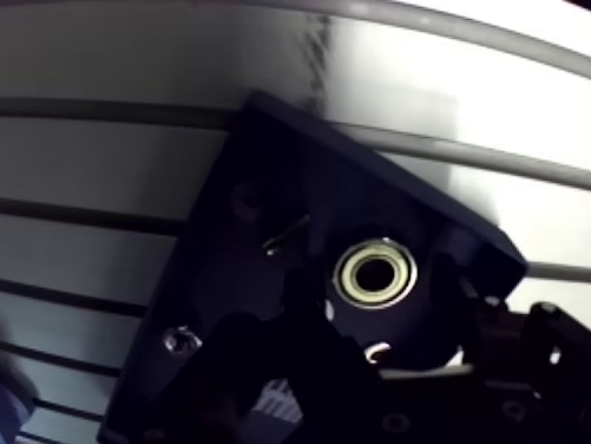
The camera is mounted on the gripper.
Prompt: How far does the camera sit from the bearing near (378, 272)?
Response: roughly 0.182 m

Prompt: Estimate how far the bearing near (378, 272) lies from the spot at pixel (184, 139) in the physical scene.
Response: roughly 0.094 m

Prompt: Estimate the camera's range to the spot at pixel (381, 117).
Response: roughly 0.168 m

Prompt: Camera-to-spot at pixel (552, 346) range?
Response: roughly 0.119 m

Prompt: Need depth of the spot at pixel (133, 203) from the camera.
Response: roughly 0.186 m

